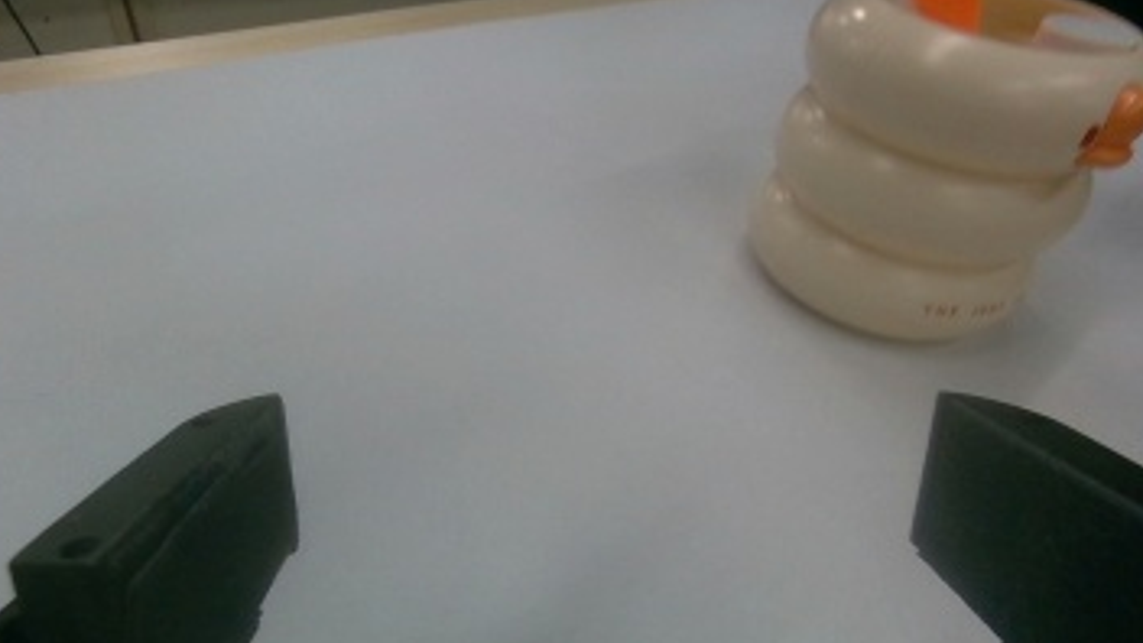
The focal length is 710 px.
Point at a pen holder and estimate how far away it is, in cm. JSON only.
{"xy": [959, 115], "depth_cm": 19.4}
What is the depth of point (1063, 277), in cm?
29.7
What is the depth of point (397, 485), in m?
0.188
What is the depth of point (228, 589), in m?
0.074
